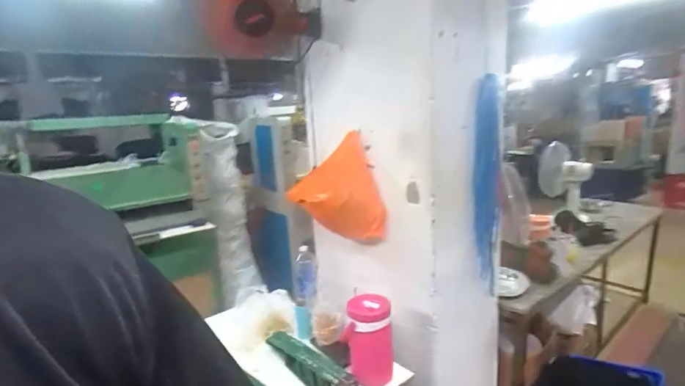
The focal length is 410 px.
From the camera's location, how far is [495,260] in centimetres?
156.7

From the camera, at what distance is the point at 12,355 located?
0.490 ft

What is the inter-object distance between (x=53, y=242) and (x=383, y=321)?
1.133 m

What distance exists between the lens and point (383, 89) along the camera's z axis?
1.448m

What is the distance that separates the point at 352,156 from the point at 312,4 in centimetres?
63.9

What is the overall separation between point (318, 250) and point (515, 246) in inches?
34.98

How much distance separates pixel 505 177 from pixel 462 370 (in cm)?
83.7

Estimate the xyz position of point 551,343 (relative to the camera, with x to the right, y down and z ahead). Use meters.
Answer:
(0.993, 0.715, 1.934)

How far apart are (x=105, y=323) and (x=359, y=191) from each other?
1.221 metres

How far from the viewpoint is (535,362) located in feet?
6.112

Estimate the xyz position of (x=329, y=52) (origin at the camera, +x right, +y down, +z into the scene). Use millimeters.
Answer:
(-51, -561, 1627)

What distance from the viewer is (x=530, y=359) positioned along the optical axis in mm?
1866

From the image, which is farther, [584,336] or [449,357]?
[584,336]

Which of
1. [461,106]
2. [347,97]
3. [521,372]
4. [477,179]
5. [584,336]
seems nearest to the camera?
[461,106]

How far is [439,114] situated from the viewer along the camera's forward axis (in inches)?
52.01

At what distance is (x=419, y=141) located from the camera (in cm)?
141.8

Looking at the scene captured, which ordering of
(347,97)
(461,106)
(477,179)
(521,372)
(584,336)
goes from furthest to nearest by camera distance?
(584,336)
(521,372)
(347,97)
(477,179)
(461,106)

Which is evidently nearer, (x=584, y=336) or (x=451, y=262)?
(x=451, y=262)

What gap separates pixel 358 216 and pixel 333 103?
1.988ft

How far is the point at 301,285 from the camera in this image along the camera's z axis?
1.619 metres

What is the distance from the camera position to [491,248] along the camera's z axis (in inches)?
60.00

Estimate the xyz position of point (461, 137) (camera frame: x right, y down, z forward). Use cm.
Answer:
(39.4, -18.3, 134.8)

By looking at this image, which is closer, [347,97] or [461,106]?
[461,106]
